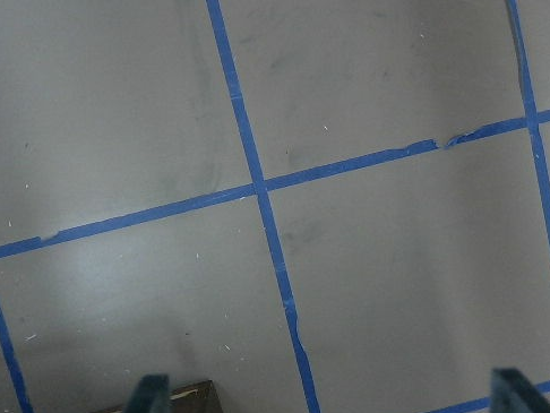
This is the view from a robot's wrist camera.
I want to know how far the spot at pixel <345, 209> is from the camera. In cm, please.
About 44.9 cm.
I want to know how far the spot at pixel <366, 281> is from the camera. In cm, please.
About 45.9 cm.
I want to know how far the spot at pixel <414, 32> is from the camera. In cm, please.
About 42.8 cm.
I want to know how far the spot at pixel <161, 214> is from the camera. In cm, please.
About 44.7 cm.
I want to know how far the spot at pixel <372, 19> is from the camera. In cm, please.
About 42.6 cm.
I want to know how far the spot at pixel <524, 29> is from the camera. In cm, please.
About 42.9 cm.
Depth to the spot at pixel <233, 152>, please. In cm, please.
About 44.0 cm.
